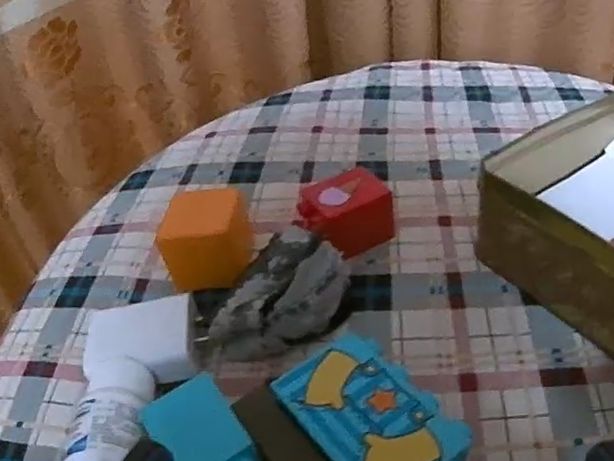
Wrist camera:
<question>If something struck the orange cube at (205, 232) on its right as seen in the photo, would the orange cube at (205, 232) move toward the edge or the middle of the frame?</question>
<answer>the edge</answer>
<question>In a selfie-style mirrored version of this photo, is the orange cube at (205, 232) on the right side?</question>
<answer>yes</answer>
